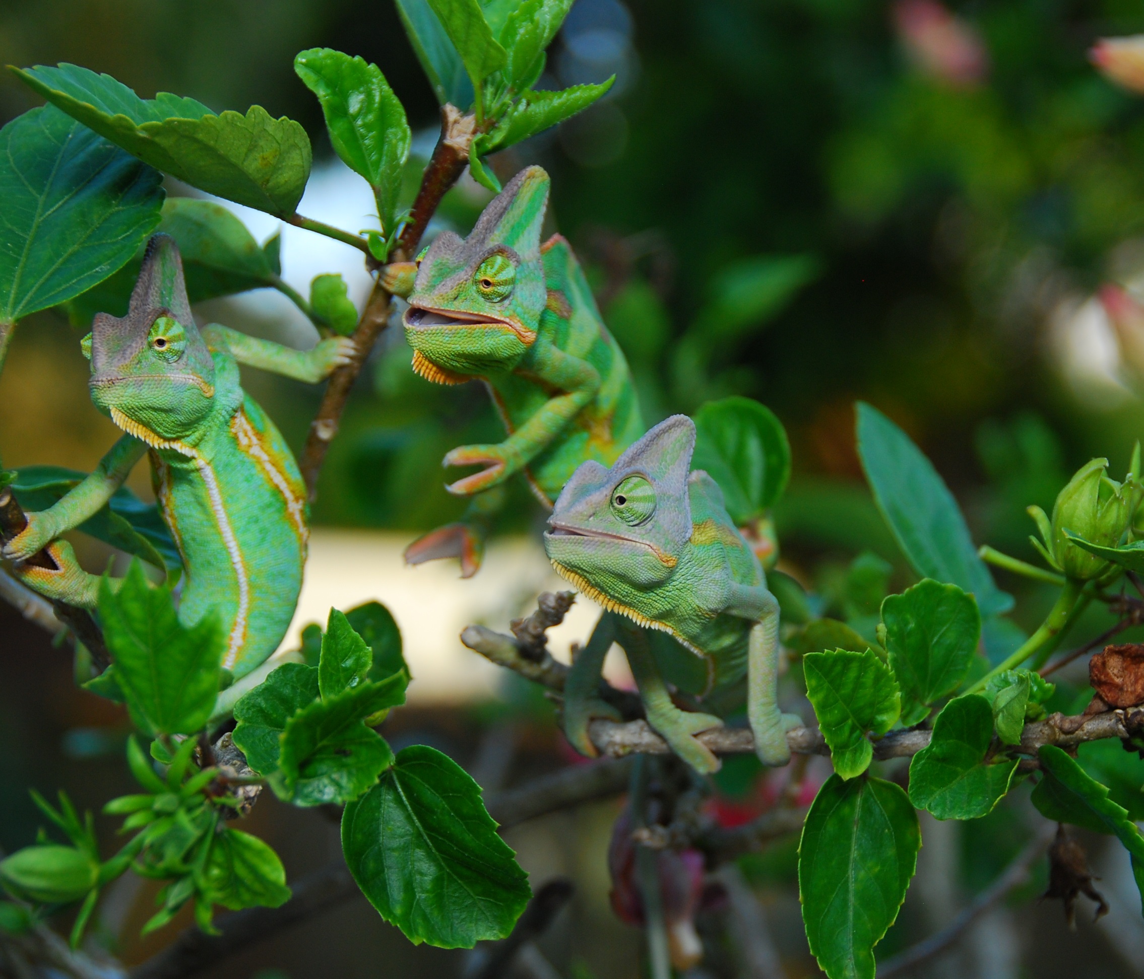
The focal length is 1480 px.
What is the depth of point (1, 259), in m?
0.32
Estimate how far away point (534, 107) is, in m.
0.32
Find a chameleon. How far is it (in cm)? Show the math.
Location: (514, 356)
Opposite edges: (476, 568), (507, 184)
Apparent span = √((507 - 476)² + (568 - 184)²) = 385 px
True span ≈ 9.0 cm
Distance = focal length · true span / apparent span = 1480 · 9.0 / 385 = 34.6 cm
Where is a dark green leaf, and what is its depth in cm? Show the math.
Location: (189, 137)
Opposite edges: (17, 73), (306, 181)
Apparent span = √((306 - 17)² + (181 - 73)²) = 309 px
True span ≈ 6.3 cm
Distance = focal length · true span / apparent span = 1480 · 6.3 / 309 = 30.2 cm
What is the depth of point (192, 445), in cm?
33.2
